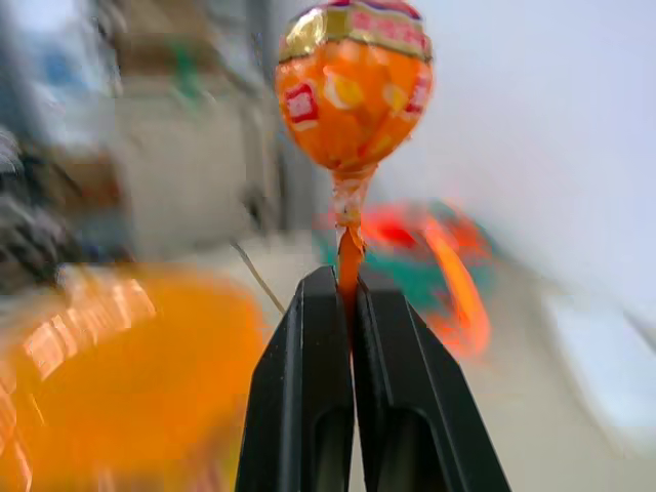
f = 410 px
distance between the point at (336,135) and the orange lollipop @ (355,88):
1 cm
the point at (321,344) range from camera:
6 cm
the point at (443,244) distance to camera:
47 cm
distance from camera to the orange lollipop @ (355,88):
8 cm
